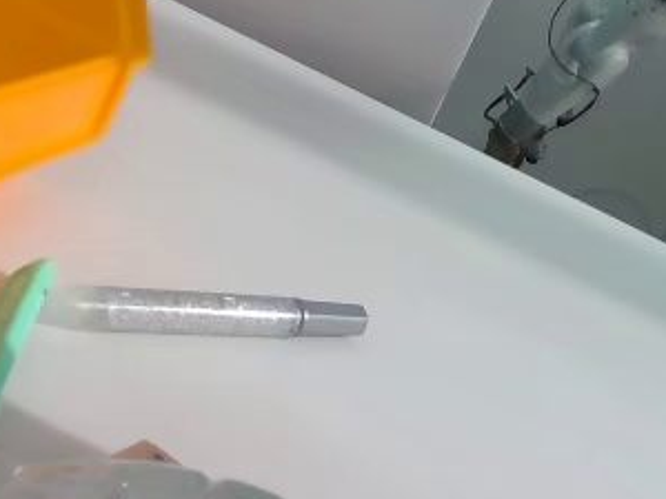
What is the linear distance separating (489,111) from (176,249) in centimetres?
153.2

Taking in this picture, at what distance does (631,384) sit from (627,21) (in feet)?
4.275

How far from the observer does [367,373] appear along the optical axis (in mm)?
485

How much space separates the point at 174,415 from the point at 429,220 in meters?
0.257

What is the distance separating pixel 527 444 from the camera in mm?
490

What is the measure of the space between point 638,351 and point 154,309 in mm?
258

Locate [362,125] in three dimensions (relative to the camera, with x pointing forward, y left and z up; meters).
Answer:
(0.728, -0.016, 0.067)

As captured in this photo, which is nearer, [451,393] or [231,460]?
[231,460]

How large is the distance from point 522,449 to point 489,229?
0.657ft

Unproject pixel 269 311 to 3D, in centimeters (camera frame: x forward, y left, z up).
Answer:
(47.3, 2.2, -2.1)

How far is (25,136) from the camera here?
442 millimetres

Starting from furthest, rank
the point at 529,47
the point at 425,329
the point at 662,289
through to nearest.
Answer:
the point at 529,47
the point at 662,289
the point at 425,329

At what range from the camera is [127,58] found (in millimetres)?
486

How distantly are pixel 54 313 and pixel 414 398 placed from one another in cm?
13.3

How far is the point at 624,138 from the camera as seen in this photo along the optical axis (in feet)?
7.037

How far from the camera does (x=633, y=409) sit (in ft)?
1.824

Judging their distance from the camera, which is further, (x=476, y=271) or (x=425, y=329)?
(x=476, y=271)

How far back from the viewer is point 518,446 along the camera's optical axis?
0.486 metres

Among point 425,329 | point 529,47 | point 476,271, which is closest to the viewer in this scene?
point 425,329

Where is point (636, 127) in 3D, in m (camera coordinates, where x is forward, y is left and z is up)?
(2.135, -0.485, 0.195)

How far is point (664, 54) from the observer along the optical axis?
2.088 m

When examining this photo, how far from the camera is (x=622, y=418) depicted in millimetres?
542

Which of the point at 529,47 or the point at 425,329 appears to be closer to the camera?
the point at 425,329
